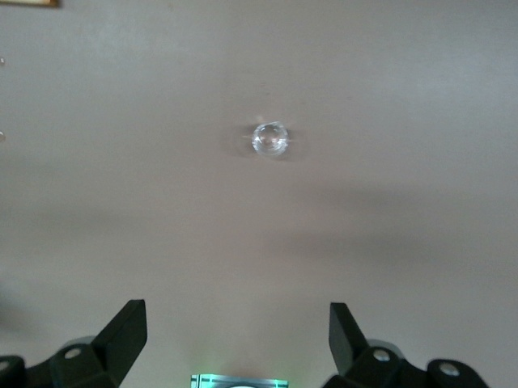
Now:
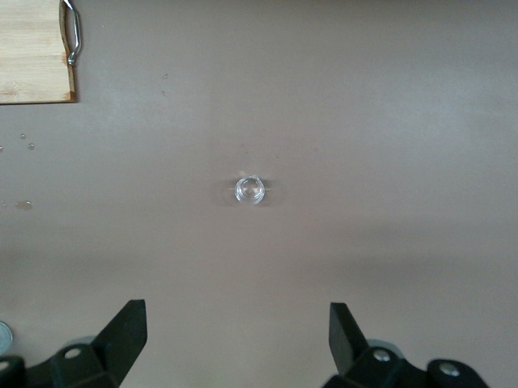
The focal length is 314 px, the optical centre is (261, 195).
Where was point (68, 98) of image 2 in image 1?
[47, 1]
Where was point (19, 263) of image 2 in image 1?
out of view
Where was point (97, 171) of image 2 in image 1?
[86, 101]
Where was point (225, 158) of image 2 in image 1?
[242, 99]
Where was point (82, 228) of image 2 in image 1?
[67, 168]
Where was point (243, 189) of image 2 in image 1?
[260, 138]
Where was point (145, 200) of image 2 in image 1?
[143, 142]
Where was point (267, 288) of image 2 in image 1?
[276, 252]
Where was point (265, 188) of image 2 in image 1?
[288, 139]
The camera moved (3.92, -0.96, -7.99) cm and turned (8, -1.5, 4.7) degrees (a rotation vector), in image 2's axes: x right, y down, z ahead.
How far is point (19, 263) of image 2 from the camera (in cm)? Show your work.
Same point in image 1: out of view, so can't triangulate
Depth ≈ 59.4 cm
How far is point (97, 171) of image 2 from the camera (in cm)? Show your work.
Same point in image 1: (86, 101)
Lens distortion: small
Corrected for the turn = (86, 101) rotated by (-8, 1.5, -4.7) degrees = (96, 162)
Shift in y = 162 - 171 = -9 px, too small to triangulate
Depth ≈ 56.9 cm
